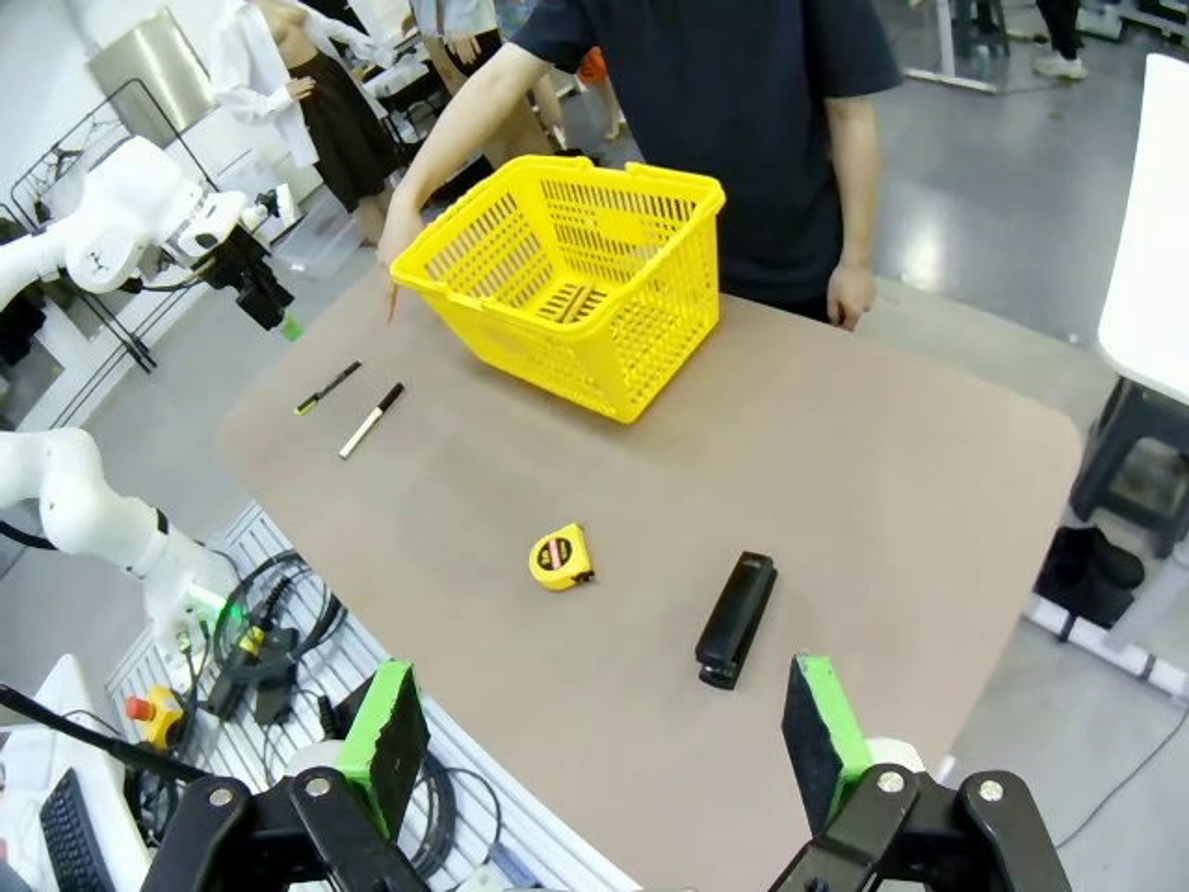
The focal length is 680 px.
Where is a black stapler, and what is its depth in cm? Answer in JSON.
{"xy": [725, 642], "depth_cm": 54.0}
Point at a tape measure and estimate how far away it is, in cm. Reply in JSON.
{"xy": [560, 562], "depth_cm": 65.9}
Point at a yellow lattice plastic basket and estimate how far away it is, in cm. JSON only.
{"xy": [571, 270], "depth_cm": 94.4}
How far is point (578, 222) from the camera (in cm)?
86.2
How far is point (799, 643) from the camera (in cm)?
55.3
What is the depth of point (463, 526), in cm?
75.6
